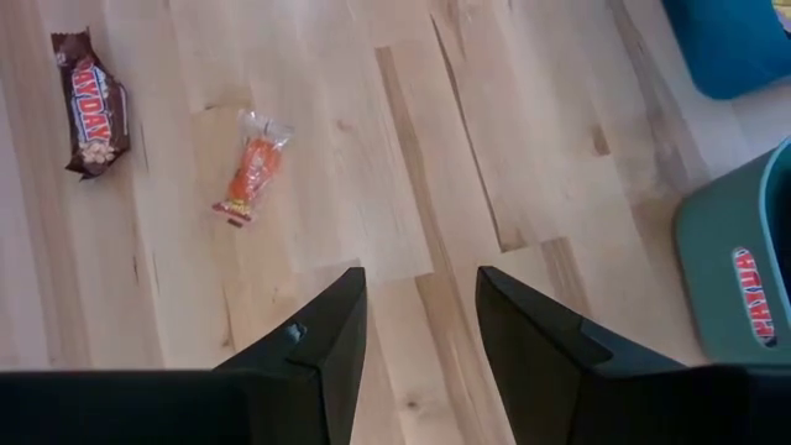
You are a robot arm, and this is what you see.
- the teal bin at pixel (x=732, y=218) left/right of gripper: right
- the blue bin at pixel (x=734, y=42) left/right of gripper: right
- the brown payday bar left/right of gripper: left
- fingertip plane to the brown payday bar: 164 mm
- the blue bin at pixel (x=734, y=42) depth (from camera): 227 mm
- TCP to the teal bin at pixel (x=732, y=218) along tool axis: 86 mm
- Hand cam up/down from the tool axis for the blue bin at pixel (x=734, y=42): up
